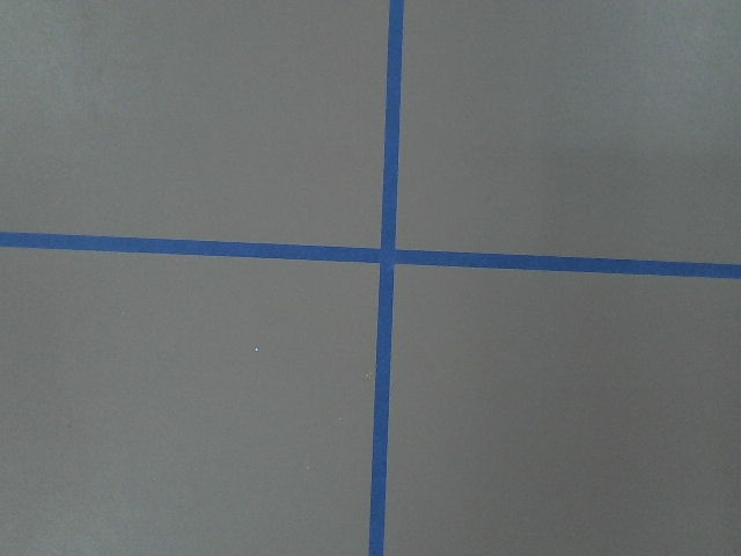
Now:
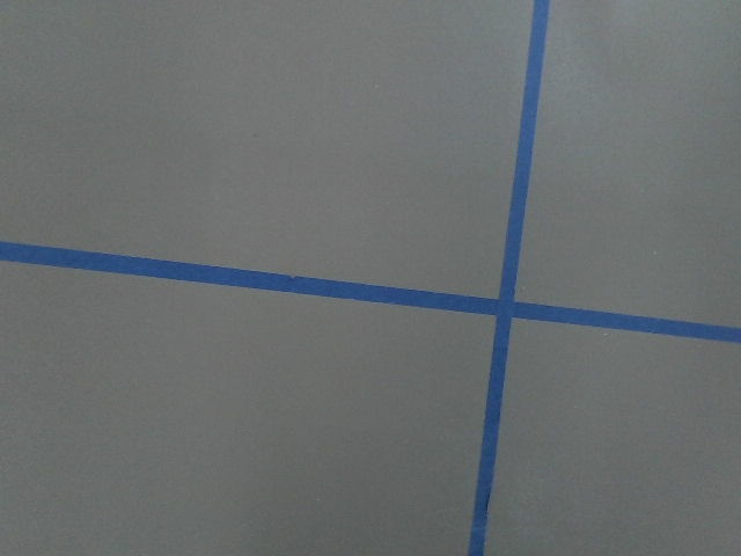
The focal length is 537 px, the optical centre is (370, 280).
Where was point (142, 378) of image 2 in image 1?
[656, 358]
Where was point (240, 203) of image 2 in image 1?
[718, 211]
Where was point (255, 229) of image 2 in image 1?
[731, 231]
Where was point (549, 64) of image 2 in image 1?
out of view
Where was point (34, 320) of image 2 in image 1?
[573, 316]
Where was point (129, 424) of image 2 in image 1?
[649, 396]
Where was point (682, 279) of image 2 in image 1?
out of view
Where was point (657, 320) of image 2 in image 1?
out of view
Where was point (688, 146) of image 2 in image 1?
out of view
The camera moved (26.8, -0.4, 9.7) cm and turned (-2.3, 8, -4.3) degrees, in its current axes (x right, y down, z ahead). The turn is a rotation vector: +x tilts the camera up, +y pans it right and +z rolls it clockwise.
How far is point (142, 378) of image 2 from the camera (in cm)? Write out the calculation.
In image 1: (656, 358)
Lens distortion: small
Corrected for the turn = (656, 358) rotated by (2.3, -8, 4.3) degrees = (559, 349)
Disparity in x = 559 - 142 = 417 px
Pixels from centre = 559 - 370 = 189 px
Depth = (focal length × move right - pixels from centre × move ahead) / disparity = (537 × 26.8 - 189 × 9.7) / 417 = (14391.6 - 1833.3) / 417 = 12558.3 / 417 = 30.1 cm
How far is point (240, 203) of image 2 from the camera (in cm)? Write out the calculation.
In image 1: (718, 211)
Lens distortion: small
Corrected for the turn = (718, 211) rotated by (2.3, -8, 4.3) degrees = (626, 217)
Disparity in x = 626 - 240 = 386 px
Pixels from centre = 626 - 370 = 256 px
Depth = (focal length × move right - pixels from centre × move ahead) / disparity = (537 × 26.8 - 256 × 9.7) / 386 = (14391.6 - 2483.2) / 386 = 11908.4 / 386 = 30.9 cm
